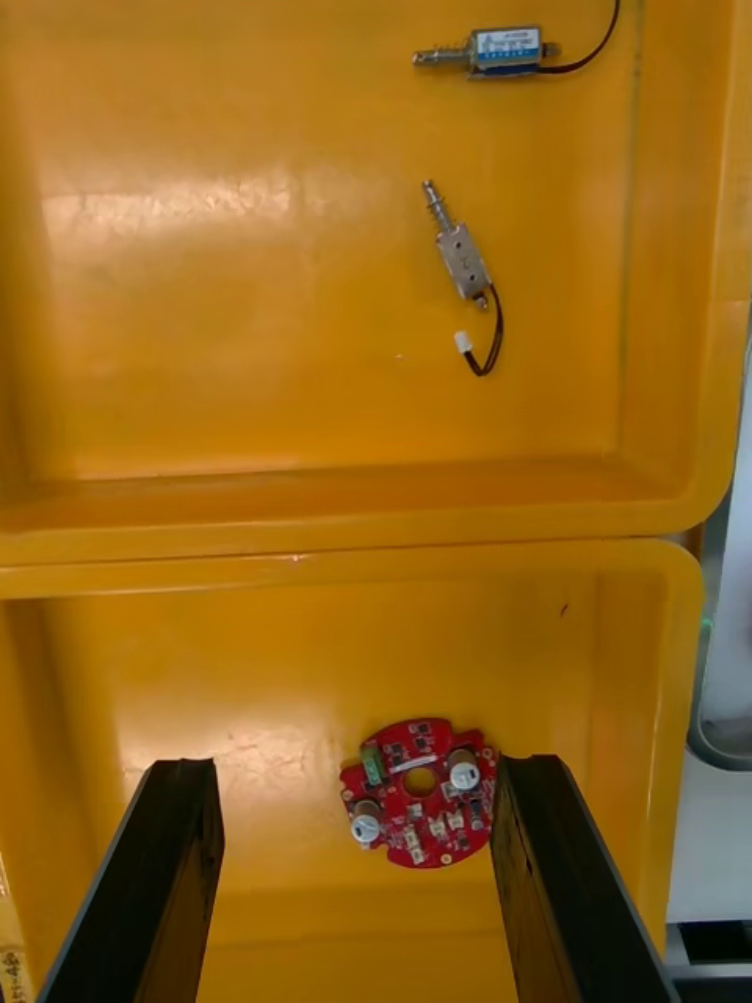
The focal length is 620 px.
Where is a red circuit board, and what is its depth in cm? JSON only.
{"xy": [445, 823], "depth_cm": 35.1}
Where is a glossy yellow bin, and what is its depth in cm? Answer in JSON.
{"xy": [278, 677], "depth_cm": 34.1}
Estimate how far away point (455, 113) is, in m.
0.27
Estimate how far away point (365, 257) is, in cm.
28.8
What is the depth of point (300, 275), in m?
0.29
